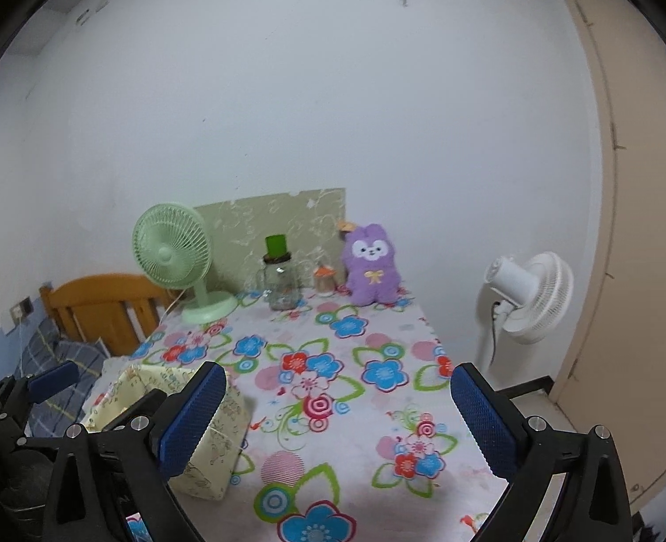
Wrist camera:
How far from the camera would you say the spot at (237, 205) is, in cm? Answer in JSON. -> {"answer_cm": 74.0}
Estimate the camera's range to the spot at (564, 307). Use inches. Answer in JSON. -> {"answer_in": 20.3}
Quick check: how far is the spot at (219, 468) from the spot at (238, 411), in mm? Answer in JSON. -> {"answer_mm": 95}
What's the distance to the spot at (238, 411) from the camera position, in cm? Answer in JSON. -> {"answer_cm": 32.2}
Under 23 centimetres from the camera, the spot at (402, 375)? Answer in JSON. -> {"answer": false}
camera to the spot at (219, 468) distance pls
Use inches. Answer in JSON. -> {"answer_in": 9.2}
